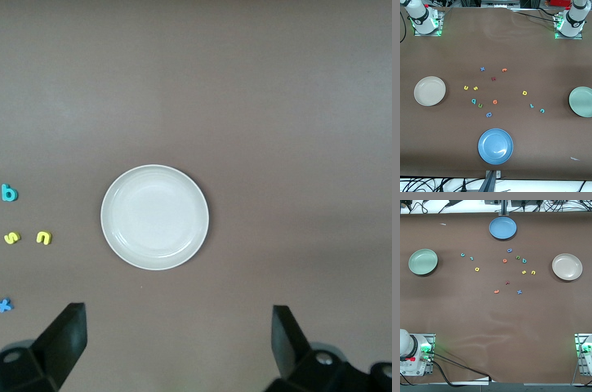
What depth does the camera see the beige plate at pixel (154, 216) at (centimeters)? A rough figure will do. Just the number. 60
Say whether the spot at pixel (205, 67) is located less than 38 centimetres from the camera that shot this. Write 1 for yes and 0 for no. 0
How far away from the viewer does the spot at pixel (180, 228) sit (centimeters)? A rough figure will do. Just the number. 60
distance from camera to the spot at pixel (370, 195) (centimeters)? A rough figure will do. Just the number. 59
